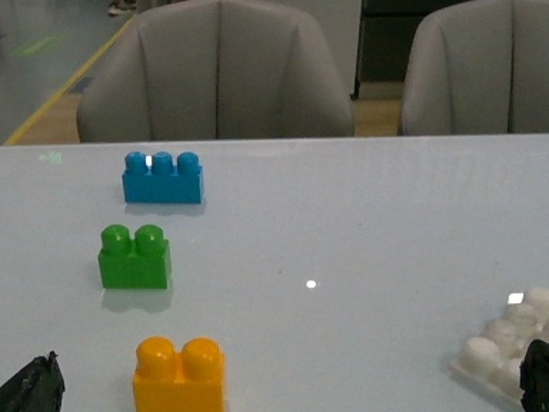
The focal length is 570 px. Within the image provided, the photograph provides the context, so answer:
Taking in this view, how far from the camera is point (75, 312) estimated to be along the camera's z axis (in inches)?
20.21

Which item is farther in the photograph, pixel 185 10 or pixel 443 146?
pixel 185 10

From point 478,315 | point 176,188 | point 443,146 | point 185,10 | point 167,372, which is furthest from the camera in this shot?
point 185,10

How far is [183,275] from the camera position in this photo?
1.865 feet

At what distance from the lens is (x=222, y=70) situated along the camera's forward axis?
1.041 m

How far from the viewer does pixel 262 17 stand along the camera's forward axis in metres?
1.021

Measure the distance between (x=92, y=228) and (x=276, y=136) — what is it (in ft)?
1.587

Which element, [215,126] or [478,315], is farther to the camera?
[215,126]

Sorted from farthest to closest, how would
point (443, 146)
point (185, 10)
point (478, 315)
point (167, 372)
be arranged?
point (185, 10) > point (443, 146) > point (478, 315) > point (167, 372)

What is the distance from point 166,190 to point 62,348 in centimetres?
26.9

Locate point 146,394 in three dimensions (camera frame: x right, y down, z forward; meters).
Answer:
(-0.090, 0.133, 0.392)

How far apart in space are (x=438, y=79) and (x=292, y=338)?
0.665 m

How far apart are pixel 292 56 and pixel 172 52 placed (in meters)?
0.218

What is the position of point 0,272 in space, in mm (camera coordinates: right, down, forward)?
(-285, 69, 569)

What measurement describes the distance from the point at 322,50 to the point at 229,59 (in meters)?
0.165

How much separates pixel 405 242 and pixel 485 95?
20.33 inches

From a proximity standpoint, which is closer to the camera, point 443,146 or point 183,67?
point 443,146

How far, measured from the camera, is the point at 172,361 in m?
0.388

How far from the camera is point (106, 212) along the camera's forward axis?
26.97 inches

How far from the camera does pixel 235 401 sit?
1.390ft

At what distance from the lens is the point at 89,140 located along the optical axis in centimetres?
99.6

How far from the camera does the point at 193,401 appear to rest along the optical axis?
1.293ft

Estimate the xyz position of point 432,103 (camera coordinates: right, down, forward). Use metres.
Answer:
(0.263, -0.171, 0.991)
